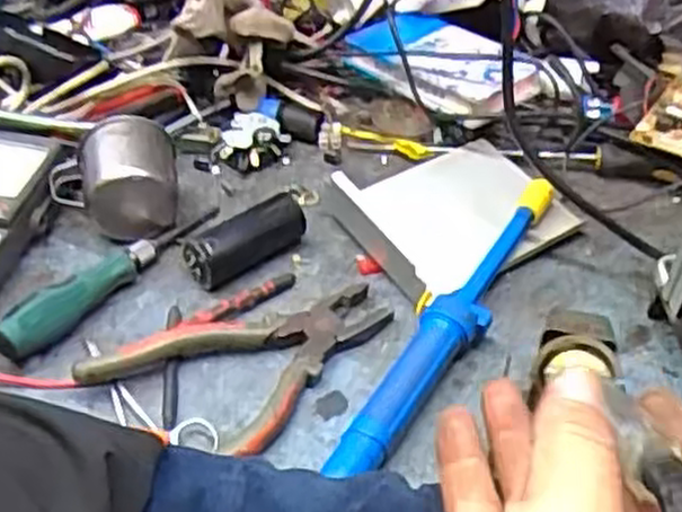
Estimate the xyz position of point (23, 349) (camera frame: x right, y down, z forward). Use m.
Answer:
(-0.194, 0.057, 0.542)

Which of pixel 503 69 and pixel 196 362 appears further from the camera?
pixel 503 69

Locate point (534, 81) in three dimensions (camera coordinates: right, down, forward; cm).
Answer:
(16.4, -14.8, 73.5)

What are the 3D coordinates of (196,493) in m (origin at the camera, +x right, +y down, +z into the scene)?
(-0.059, 0.096, 0.358)

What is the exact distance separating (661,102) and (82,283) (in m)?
0.469

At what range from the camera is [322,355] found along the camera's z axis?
1.804 ft

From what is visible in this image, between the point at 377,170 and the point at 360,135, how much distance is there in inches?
1.48

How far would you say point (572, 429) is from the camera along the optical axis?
24.7 centimetres

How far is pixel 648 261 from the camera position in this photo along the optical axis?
62.7cm

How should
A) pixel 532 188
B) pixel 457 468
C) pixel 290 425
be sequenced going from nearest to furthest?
pixel 457 468 < pixel 290 425 < pixel 532 188

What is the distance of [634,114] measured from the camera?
700 mm

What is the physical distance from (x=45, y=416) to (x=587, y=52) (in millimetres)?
584

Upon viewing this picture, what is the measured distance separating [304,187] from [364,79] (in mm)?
137

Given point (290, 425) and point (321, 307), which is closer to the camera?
point (290, 425)

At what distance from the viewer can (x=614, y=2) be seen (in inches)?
28.56

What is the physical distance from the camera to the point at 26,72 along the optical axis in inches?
28.89

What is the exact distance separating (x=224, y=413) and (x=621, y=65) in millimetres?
481

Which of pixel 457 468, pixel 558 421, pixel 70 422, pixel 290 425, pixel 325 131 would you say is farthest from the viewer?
pixel 325 131

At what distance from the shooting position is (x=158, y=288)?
0.611 m

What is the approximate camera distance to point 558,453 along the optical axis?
241 millimetres

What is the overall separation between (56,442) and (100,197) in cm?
29.0

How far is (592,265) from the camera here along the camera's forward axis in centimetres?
63.2

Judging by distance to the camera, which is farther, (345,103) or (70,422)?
(345,103)
